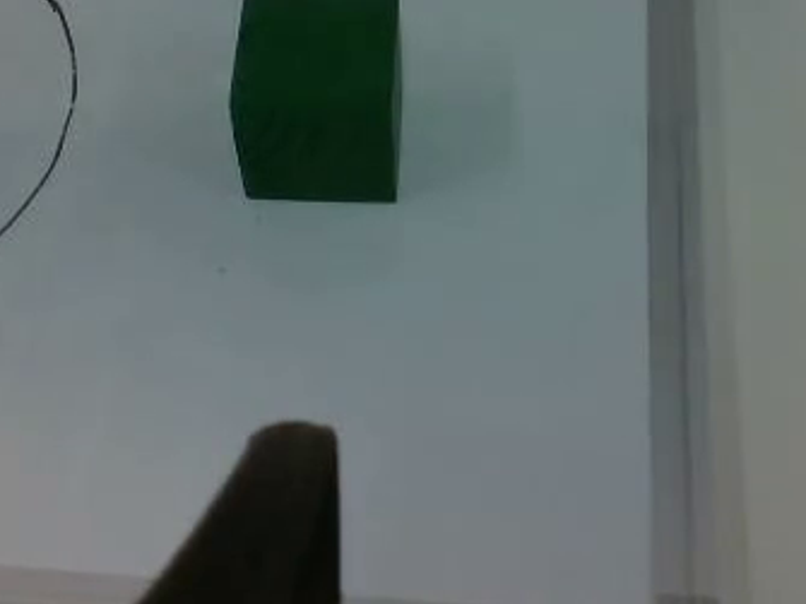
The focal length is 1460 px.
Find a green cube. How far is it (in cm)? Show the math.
Location: (321, 92)
Edge pixels: (229, 93), (400, 93)
Size in pixels = 400 − 229 = 171 px
Actual size ≈ 5.0 cm
Depth = focal length × actual size ÷ size in pixels = 1460 × 5.0 ÷ 171 = 42.7 cm
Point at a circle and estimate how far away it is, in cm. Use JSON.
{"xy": [66, 90], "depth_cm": 50.3}
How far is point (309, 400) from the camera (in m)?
0.423
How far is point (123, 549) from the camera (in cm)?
39.7
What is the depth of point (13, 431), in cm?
42.1
